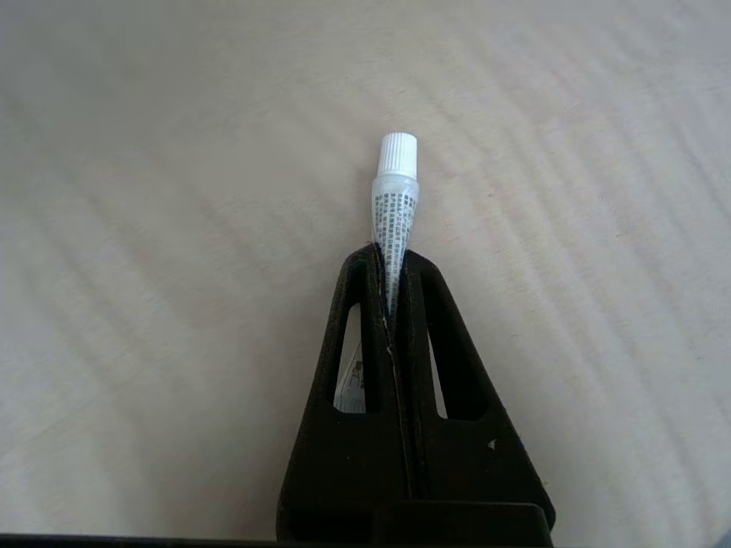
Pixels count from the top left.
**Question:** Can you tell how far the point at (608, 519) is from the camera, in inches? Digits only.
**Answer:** 5.1

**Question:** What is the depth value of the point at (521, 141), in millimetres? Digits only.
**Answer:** 146

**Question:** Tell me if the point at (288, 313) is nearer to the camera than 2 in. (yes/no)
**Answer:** no

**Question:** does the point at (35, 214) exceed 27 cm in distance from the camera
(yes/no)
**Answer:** no

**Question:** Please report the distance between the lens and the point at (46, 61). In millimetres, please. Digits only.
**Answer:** 125

